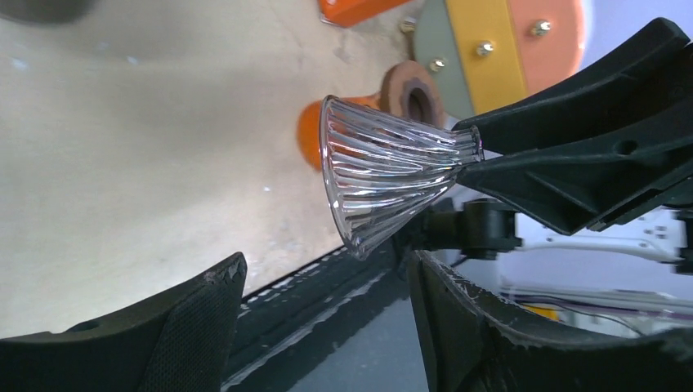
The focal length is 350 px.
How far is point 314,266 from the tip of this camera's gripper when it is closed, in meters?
0.277

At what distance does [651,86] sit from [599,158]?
0.057 m

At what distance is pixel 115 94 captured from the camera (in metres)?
0.277

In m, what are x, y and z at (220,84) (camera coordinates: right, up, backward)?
(-0.130, 0.113, -0.344)

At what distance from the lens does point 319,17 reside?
0.451 m

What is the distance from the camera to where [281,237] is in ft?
1.274

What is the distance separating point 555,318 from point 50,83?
955mm

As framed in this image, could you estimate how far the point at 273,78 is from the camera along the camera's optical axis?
1.285 feet

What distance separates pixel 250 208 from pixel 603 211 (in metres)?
0.297

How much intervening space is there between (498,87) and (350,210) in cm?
44.2

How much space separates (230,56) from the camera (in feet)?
1.162

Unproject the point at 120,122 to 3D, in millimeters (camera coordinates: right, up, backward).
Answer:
(-185, 61, -279)

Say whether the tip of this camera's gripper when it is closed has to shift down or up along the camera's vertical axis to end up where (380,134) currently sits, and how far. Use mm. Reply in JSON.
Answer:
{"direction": "up", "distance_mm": 61}

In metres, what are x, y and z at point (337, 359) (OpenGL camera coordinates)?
(-0.018, -0.196, -0.428)

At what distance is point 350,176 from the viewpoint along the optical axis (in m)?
0.186

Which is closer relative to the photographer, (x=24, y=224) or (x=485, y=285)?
(x=24, y=224)

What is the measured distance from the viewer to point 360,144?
0.189 meters

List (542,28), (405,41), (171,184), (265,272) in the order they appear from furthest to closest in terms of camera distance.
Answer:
(405,41)
(542,28)
(265,272)
(171,184)

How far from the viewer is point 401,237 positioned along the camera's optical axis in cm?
54.1

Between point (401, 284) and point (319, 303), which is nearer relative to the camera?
point (319, 303)

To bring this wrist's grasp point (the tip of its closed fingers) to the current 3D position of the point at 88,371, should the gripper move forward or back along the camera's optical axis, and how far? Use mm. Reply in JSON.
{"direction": "back", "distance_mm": 89}

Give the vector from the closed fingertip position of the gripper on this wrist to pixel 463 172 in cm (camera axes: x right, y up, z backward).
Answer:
(7.1, 4.0, -5.0)

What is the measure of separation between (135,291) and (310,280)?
18.3 cm

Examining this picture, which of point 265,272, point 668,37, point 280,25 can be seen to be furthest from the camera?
point 280,25

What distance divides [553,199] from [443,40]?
41.6 cm

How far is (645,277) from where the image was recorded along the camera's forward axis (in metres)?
0.658

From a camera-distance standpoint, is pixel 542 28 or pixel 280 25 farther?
pixel 542 28
